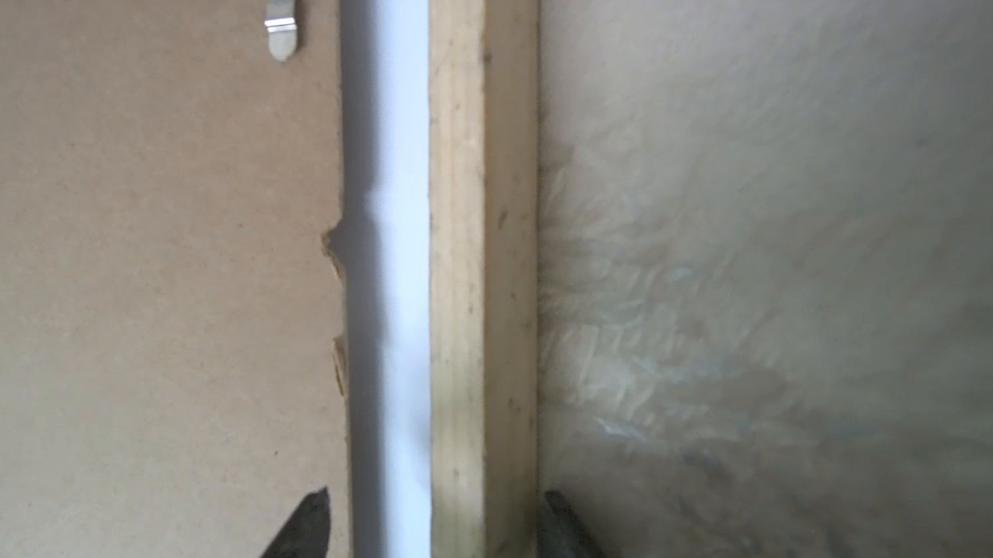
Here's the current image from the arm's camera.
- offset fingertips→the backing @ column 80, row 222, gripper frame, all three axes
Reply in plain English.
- It needs 12.0 cm to the left, 3.2 cm up and 8.4 cm forward.
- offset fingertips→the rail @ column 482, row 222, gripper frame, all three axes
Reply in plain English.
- It needs 1.0 cm to the right, 5.8 cm up and 1.5 cm forward.
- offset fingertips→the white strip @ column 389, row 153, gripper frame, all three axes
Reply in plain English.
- It needs 1.0 cm to the left, 6.1 cm up and 5.1 cm forward.
